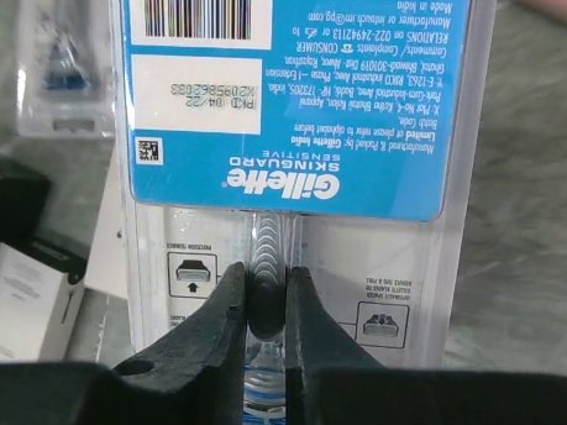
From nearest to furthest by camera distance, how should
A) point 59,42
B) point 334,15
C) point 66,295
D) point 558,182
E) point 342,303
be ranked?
point 334,15
point 342,303
point 558,182
point 66,295
point 59,42

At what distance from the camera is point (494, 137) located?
294 millimetres

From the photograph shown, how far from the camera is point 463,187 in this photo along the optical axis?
138mm

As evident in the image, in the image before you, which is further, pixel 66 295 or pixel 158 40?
pixel 66 295

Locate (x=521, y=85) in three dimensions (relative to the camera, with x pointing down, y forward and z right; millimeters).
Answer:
(-76, 289, 143)

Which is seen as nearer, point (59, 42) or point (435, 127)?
point (435, 127)

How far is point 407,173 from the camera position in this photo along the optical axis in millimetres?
119

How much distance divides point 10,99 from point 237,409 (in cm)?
36.8

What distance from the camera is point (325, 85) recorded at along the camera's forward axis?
116 millimetres

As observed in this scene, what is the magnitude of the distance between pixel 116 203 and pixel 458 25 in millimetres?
257

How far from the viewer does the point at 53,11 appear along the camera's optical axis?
0.364 metres

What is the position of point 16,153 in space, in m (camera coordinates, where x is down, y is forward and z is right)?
(-0.045, 0.375, -0.207)

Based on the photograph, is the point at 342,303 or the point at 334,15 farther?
the point at 342,303

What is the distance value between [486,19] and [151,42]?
0.277ft

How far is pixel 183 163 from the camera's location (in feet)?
0.408

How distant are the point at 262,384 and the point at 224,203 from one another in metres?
0.064

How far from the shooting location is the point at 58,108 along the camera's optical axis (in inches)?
14.35

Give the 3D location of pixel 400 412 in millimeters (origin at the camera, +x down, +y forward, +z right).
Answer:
(13, 32, 8)

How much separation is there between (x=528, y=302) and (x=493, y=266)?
29 mm

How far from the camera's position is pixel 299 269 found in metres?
0.138

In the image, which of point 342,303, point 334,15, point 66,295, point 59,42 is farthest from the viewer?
point 59,42

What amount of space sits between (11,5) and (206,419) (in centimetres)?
41.5

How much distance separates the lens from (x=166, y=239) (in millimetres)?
151
